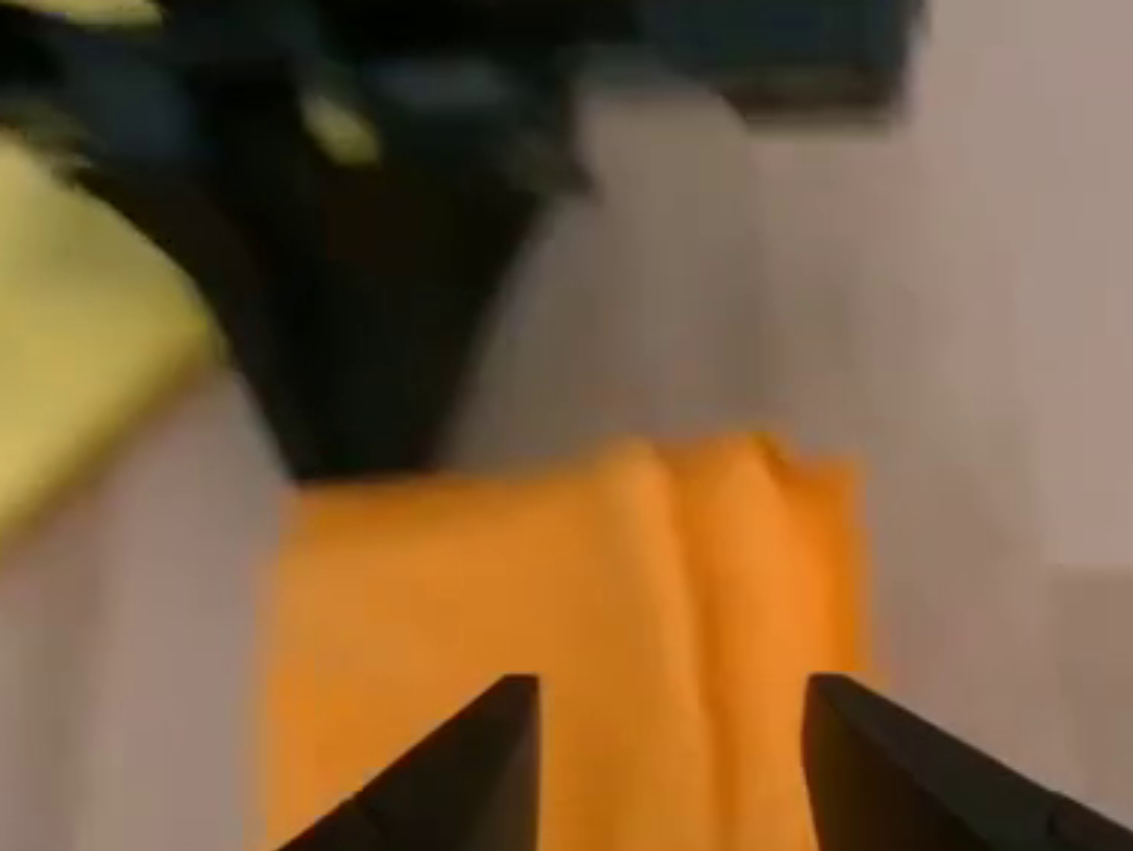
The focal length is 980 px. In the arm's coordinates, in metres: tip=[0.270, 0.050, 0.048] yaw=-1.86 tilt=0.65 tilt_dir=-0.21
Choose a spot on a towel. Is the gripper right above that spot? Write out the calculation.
Towel: at (576, 690)
Going straight down, the gripper lands at: (683, 754)
Offset right in the image ≈ -0.017 m
Offset up in the image ≈ 0.012 m
Image right, in the arm's axes = (cos(yaw), sin(yaw)) = (cos(-1.86), sin(-1.86)) = (-0.285, -0.958)
Image up, in the arm's axes = (-sin(yaw), cos(yaw)) = (0.958, -0.285)
Move = offset right × image right + offset up × image up = -0.017 × (-0.285, -0.958) + 0.012 × (0.958, -0.285) = (0.016, 0.013) m
New position = tip + move = (0.270, 0.050) + (0.016, 0.013) = (0.286, 0.063) m
Length of the move = √(0.016² + 0.013²) = 0.021 m
Lined up (within 0.02 m)? 0.021 ≥ 0.02, so no
